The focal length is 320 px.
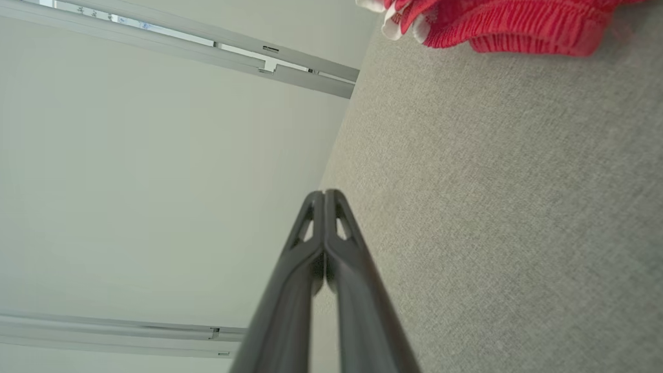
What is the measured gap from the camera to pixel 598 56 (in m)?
0.143

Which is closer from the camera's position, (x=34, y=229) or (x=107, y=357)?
(x=34, y=229)

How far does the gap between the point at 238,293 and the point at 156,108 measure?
2.315 ft

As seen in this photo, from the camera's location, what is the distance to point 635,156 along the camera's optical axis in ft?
0.419

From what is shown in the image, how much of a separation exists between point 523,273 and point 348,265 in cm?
13.4

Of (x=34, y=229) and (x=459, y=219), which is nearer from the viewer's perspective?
(x=459, y=219)

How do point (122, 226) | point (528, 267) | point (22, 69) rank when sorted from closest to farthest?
1. point (528, 267)
2. point (22, 69)
3. point (122, 226)

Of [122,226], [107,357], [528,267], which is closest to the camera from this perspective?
[528,267]

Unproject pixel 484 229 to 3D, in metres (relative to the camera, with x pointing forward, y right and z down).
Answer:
(0.190, 0.088, 0.025)

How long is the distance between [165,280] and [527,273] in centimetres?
111.4

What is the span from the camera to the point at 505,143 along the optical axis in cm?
18.3

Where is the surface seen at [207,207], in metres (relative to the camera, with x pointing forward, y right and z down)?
(0.907, -0.358, 0.062)

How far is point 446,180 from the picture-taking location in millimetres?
223

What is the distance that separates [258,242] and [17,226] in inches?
26.53

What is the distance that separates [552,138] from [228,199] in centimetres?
85.0

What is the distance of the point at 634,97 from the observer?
0.423ft

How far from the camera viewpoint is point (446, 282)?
0.213 metres

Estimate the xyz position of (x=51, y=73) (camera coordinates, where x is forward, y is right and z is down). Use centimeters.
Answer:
(63.0, -60.5, -24.4)

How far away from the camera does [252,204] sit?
0.930m

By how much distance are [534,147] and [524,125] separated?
1.3 cm

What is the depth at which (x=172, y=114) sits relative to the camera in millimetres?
740

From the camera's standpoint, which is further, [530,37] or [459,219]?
[459,219]

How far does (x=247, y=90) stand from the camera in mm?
744
